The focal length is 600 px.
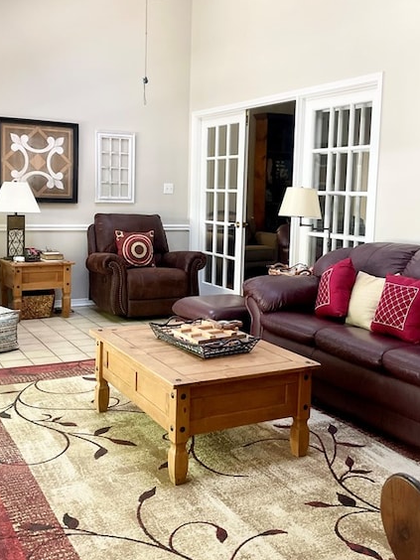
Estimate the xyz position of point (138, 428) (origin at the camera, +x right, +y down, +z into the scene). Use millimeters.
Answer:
(-361, 747, 3078)

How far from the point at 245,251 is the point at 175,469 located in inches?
155

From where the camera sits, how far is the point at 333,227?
15.6 feet

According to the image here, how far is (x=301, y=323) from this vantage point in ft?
11.8

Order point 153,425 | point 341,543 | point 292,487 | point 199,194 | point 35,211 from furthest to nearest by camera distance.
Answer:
point 199,194, point 35,211, point 153,425, point 292,487, point 341,543

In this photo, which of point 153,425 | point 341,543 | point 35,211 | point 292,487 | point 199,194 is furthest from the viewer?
point 199,194

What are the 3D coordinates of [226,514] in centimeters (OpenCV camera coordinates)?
(6, 88, 230)

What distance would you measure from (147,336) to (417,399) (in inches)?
53.4

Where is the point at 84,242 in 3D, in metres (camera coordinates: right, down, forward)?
(-1.30, -0.39, 6.27)

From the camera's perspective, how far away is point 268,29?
207 inches

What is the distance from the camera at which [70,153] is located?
606 centimetres

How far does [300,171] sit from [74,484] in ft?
10.9

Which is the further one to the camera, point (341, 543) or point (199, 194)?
point (199, 194)

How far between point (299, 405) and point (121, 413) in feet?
3.42

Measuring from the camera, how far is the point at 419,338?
314 centimetres

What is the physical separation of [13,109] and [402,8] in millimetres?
3686

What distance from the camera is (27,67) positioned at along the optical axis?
19.0 ft

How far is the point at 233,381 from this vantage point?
253 cm

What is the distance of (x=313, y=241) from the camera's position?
197 inches

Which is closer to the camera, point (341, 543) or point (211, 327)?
point (341, 543)

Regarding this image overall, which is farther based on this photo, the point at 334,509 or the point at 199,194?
the point at 199,194

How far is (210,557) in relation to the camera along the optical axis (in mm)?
2039

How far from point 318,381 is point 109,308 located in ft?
8.95
